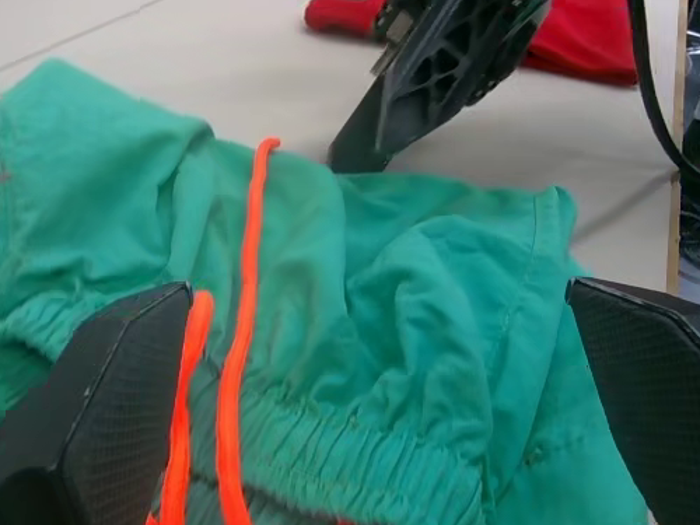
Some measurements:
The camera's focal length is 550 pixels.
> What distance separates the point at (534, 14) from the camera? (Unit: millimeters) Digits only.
216
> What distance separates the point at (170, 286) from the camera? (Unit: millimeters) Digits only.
91
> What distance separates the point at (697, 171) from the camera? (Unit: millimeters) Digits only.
294
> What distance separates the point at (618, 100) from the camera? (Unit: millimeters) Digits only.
359
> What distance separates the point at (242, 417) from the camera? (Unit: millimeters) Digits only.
129
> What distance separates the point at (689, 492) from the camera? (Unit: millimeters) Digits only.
71
